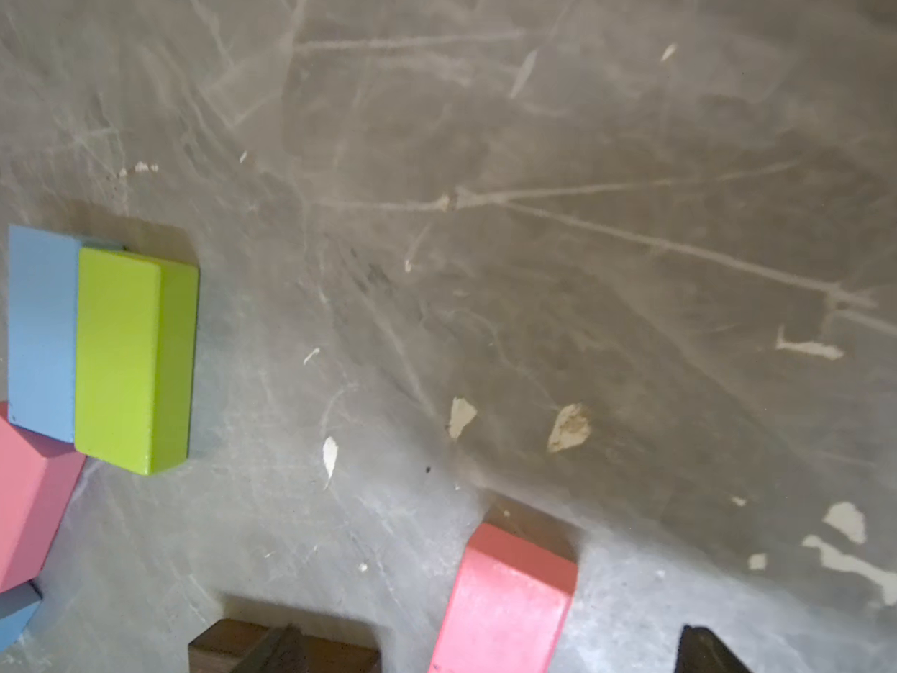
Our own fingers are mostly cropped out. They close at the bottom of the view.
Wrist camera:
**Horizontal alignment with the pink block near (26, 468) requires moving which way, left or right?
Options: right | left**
left

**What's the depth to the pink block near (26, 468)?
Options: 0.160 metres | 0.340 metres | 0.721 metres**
0.160 metres

